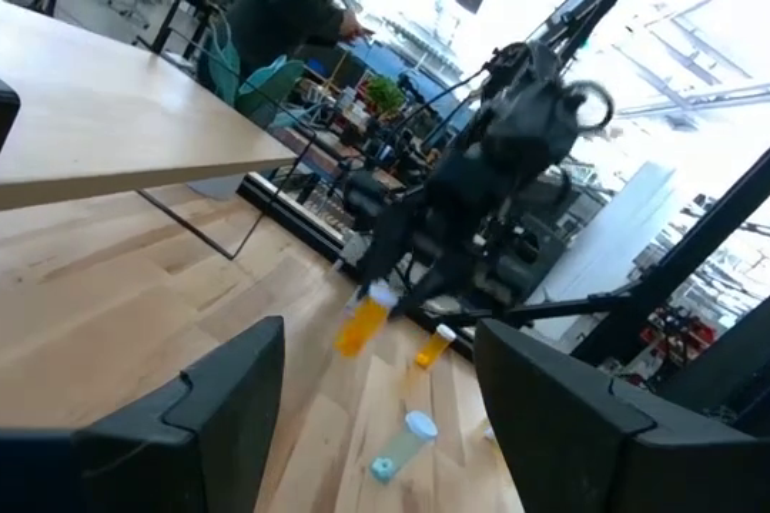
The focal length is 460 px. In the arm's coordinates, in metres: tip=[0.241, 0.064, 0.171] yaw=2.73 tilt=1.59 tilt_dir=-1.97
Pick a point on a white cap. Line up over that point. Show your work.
White cap: pixel (421, 425)
Where the gripper would land: below the picture
Offset right in the picture ≈ 0.148 m
Offset up in the picture ≈ 0.210 m
Picture right, in the arm's axes = (cos(yaw), sin(yaw)) = (cos(2.73), sin(2.73)) = (-0.916, 0.400)
Picture up, in the arm's axes = (-sin(yaw), cos(yaw)) = (-0.400, -0.916)
Move = offset right × picture right + offset up × picture up = 0.148 × (-0.916, 0.400) + 0.210 × (-0.400, -0.916) = (-0.220, -0.133) m
Goal = tip + move = (0.241, 0.064) + (-0.220, -0.133) = (0.021, -0.069) m
Length of the move = √((-0.220)² + (-0.133)²) = 0.257 m
Lined up before moving (within 0.02 m)? 0.257 ≥ 0.02, so no
